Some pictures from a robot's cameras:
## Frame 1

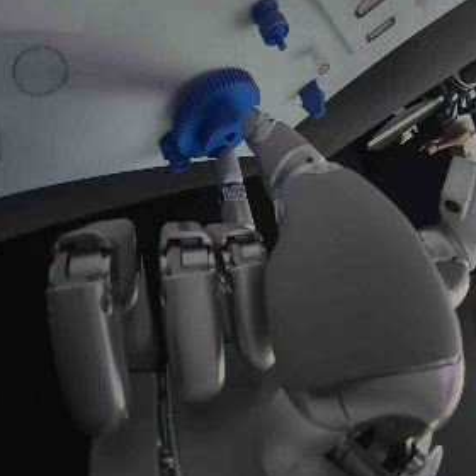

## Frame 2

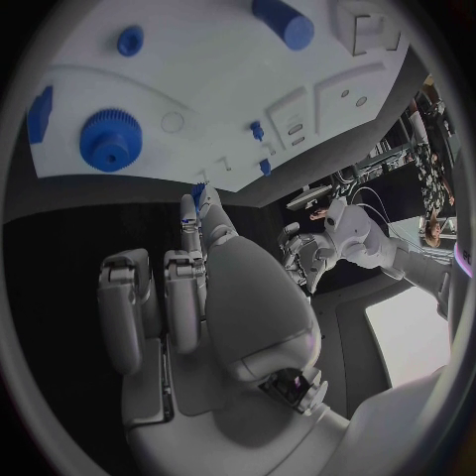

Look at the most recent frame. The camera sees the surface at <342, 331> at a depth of 1.508 m.
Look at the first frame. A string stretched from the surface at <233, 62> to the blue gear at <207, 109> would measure 0.027 m.
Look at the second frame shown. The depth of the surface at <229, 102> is 0.107 m.
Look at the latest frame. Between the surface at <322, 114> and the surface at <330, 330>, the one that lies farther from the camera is the surface at <330, 330>.
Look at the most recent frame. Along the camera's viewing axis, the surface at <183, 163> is 0.171 m out.
